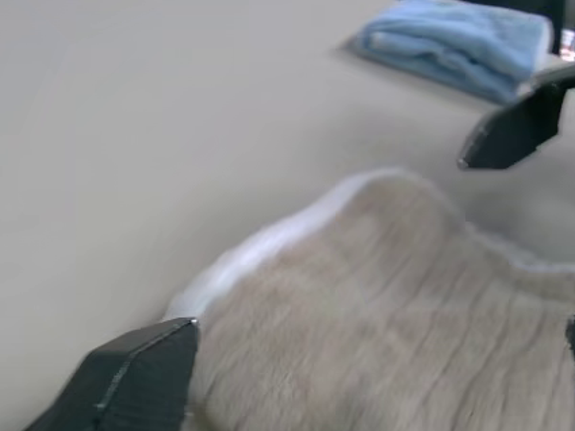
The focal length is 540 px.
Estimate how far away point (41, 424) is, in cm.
6.3
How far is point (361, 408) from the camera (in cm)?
17.0
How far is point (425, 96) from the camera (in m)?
0.442
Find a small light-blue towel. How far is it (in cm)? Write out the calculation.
Position in the image: (480, 50)
Edge pixels: (384, 12), (540, 66)
Apparent size = sqrt((540 - 384)^2 + (66 - 12)^2) = 165 px
Real size ≈ 14.3 cm
Depth = focal length * real size / apparent size = 540 * 14.3 / 165 = 46.8 cm
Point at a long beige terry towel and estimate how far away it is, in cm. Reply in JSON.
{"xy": [384, 370], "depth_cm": 18.4}
